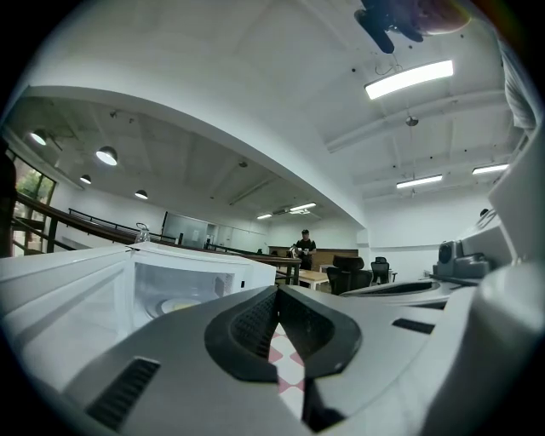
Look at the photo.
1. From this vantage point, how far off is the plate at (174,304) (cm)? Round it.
33 centimetres
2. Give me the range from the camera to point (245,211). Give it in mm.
5674 millimetres
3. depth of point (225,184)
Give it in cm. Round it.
405 centimetres
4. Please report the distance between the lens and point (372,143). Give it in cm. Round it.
217 centimetres
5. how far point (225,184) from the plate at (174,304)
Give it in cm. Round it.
421 centimetres
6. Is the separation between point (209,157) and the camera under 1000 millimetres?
No
